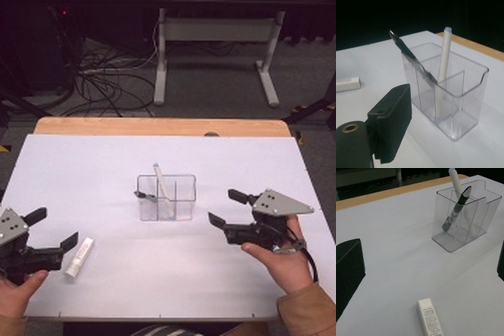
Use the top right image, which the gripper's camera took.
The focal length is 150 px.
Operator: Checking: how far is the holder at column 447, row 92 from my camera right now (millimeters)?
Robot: 176 mm
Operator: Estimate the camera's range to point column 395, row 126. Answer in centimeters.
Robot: 7 cm
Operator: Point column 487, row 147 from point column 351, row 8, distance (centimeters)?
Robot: 62 cm
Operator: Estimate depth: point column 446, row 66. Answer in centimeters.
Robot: 23 cm
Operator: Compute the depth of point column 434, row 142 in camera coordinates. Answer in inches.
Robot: 9 in
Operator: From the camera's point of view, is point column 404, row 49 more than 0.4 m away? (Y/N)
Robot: N
